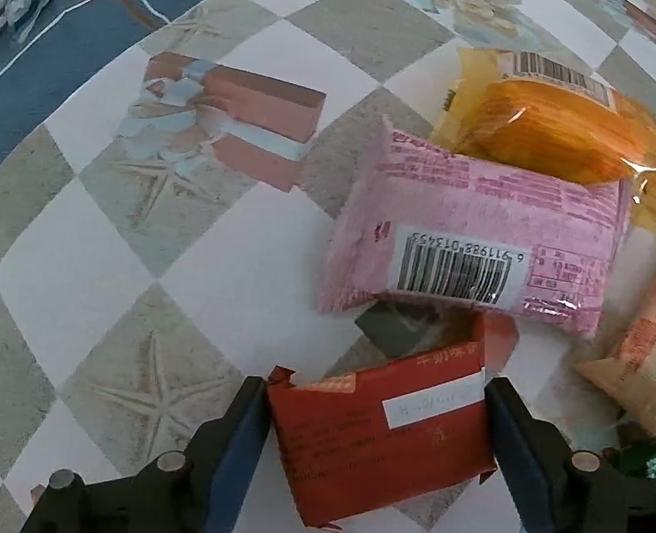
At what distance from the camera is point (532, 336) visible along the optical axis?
13.3cm

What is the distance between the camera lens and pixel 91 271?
0.133 m

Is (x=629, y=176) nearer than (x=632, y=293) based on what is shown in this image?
Yes

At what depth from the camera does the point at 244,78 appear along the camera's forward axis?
0.519 feet

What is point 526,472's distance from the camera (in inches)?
2.72

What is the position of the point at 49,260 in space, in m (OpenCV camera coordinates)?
(-0.115, -0.004, 0.133)

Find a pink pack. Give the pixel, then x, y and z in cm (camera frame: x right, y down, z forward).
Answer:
(478, 246), at (4.2, -0.6, 10.4)

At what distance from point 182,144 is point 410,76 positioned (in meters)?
0.103

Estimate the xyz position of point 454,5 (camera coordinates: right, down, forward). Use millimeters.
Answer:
(66, -149, 180)

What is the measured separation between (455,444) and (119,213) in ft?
0.465

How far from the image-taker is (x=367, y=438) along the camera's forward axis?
0.311 ft

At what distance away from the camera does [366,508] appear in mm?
90

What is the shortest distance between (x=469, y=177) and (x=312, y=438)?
0.083 meters

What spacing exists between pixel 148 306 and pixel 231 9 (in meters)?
0.154

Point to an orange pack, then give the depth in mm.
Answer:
(556, 123), 115 mm

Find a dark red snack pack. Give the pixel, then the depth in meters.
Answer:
(381, 439), 0.095 meters

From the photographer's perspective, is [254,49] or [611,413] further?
[254,49]

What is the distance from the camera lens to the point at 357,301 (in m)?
0.130

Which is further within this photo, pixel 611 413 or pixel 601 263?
pixel 611 413

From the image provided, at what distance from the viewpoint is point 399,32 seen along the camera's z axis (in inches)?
6.70
